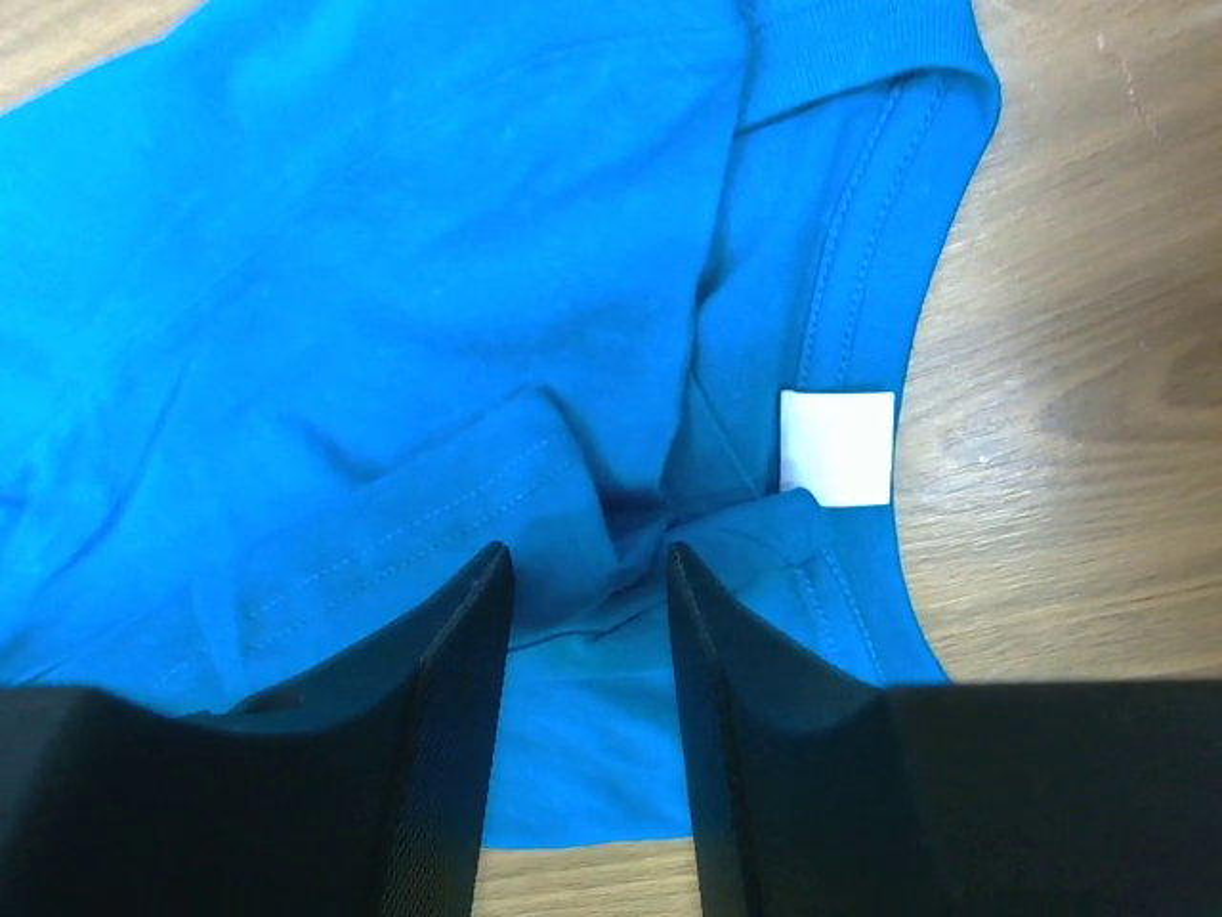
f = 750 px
Prompt: which way would the shirt seen at (382, 289) have to go, left or right, to be in the middle of the frame horizontally?
Response: right

Prompt: camera fixed. does the white neck label move left or right to get centred horizontally?
Response: left

Prompt: Is the width of the white neck label too great for fingers that open to 1.1 cm?
Response: yes

